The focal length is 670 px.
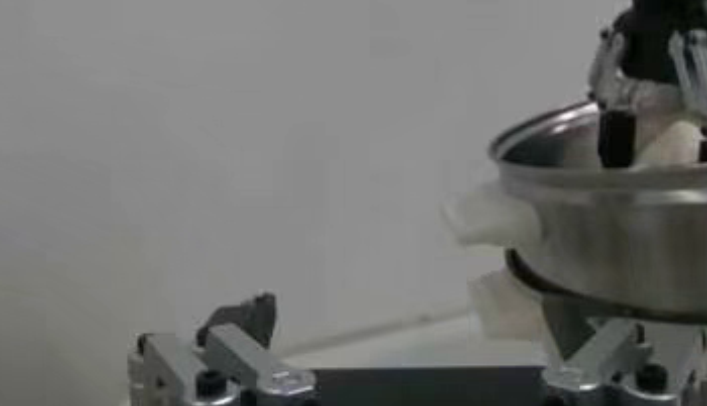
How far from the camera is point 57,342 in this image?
755 mm

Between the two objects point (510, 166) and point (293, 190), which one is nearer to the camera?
point (510, 166)

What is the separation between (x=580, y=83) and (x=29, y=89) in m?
0.573

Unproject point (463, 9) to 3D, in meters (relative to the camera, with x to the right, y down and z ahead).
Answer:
(0.113, -0.198, 0.662)

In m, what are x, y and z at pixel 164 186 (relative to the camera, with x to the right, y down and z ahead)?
(-0.199, -0.018, 0.711)

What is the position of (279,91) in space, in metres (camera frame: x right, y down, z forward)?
(-0.076, -0.116, 0.685)

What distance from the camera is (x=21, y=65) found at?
0.682 metres

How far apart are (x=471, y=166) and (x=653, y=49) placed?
34.8cm

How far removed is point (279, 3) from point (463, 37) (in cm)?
19.1

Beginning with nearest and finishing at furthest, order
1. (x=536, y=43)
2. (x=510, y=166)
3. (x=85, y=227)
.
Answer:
(x=510, y=166) < (x=536, y=43) < (x=85, y=227)

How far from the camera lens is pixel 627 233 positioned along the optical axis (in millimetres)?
305

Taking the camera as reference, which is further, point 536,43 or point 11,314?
point 11,314

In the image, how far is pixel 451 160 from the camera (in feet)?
2.295

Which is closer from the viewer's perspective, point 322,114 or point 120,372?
point 322,114

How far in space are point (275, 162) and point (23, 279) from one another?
1.003ft

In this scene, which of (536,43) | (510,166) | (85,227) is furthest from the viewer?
(85,227)

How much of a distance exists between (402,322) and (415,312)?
0.017 m

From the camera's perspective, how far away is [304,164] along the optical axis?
2.307 feet

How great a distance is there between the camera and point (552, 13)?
0.661 metres

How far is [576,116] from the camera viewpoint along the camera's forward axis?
50.2 centimetres

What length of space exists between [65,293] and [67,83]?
22.9 cm

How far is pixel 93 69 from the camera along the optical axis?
682mm

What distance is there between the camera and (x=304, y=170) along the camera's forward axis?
705 millimetres
